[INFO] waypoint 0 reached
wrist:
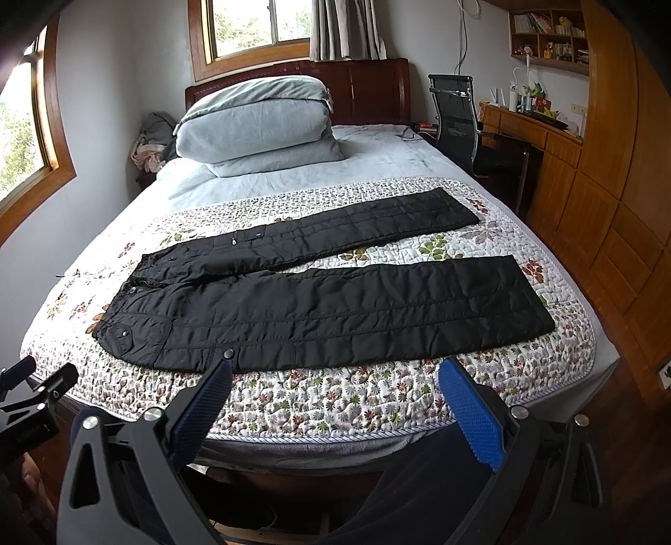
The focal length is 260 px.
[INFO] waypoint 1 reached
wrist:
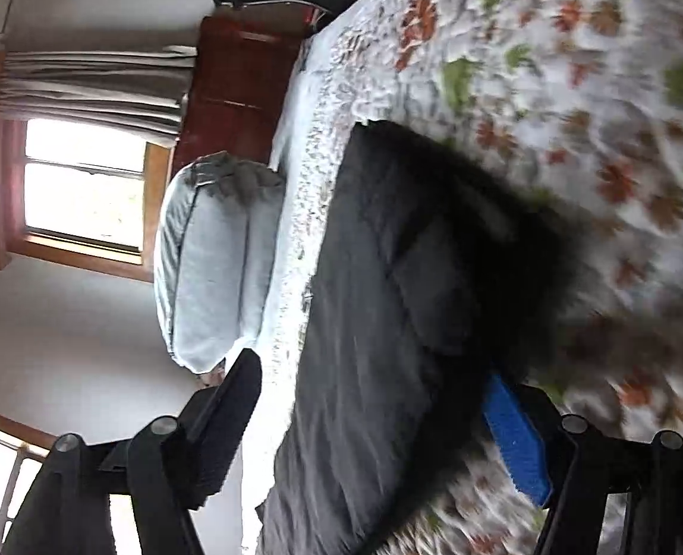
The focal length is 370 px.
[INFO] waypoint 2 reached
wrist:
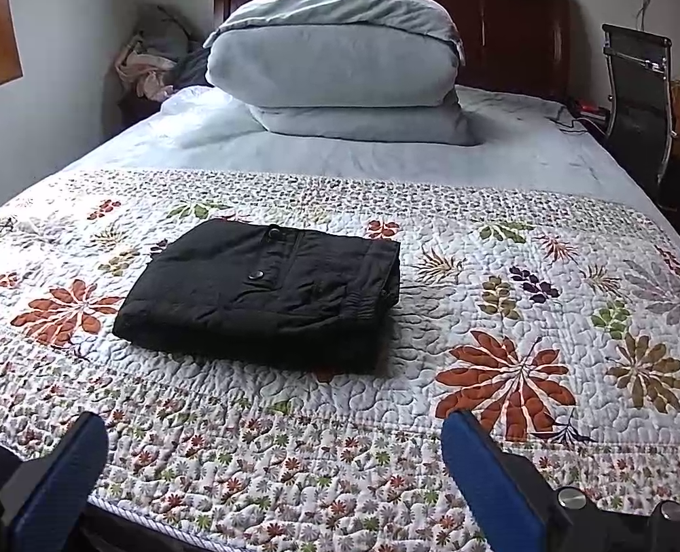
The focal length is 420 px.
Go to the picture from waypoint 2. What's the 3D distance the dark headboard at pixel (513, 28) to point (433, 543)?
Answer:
208.0 centimetres.
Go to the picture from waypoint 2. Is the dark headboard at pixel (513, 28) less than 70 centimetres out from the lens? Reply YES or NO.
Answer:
NO.
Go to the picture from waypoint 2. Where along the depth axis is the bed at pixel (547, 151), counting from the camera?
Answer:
108.5 centimetres.
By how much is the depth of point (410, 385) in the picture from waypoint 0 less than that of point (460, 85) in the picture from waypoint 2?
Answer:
146.2 centimetres.
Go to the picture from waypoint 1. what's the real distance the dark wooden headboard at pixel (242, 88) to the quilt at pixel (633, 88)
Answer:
199.0 centimetres.
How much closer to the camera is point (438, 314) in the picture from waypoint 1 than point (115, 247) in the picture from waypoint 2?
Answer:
58.0 centimetres.
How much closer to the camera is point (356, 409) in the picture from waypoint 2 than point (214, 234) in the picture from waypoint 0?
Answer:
30.1 centimetres.
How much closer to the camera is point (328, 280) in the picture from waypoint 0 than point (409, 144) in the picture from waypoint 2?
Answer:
63.8 centimetres.
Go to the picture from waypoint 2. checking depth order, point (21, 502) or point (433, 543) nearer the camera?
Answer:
Point (21, 502).
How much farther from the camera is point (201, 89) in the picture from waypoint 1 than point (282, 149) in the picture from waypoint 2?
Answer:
59.8 centimetres.
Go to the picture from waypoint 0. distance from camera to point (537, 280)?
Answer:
42.1 centimetres.
